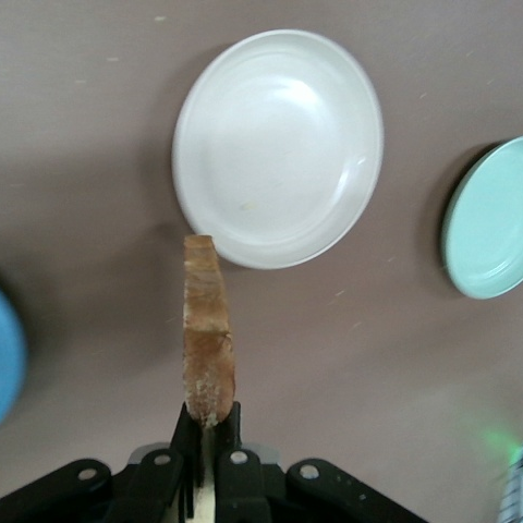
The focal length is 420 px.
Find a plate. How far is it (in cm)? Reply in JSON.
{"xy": [278, 144], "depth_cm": 38.0}
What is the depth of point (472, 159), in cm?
49.4
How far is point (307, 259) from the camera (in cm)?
41.0
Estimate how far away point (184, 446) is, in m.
0.128
